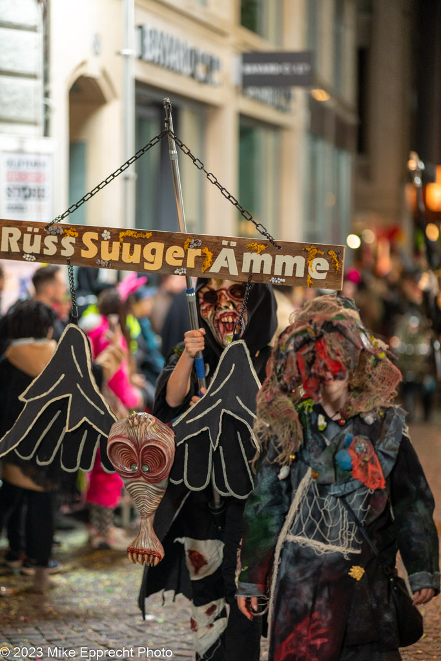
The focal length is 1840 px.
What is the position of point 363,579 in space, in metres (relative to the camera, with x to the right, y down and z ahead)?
(0.44, 0.76, 5.59)

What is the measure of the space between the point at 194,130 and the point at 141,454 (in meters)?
19.5

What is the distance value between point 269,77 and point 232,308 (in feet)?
58.3

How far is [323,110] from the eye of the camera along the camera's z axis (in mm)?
37687

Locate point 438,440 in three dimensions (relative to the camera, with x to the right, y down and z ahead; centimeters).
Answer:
(232, 117, 1959)

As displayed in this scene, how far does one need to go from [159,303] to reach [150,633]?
9640 mm

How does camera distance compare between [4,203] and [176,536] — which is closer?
[176,536]

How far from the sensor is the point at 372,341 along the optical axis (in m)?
5.95

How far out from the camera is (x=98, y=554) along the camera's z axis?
12.5 m

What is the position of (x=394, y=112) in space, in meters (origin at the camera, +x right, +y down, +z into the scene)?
(5.36, -6.70, 56.44)

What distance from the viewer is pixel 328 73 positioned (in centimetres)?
3962

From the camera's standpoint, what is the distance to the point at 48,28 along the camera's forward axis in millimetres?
17516

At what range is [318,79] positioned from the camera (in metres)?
36.7

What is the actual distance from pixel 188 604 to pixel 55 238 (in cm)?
339

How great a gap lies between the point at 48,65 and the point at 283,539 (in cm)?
1242

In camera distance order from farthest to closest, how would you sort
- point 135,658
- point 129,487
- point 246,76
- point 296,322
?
point 246,76 > point 135,658 > point 129,487 > point 296,322

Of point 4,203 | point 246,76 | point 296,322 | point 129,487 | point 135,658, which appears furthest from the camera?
point 246,76

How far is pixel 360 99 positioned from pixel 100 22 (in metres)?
35.8

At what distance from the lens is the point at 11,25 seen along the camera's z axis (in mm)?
16781

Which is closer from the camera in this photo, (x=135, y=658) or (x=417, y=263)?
(x=135, y=658)

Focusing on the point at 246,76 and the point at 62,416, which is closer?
the point at 62,416

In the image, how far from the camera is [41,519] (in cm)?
1093

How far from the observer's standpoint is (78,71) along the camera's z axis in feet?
62.0
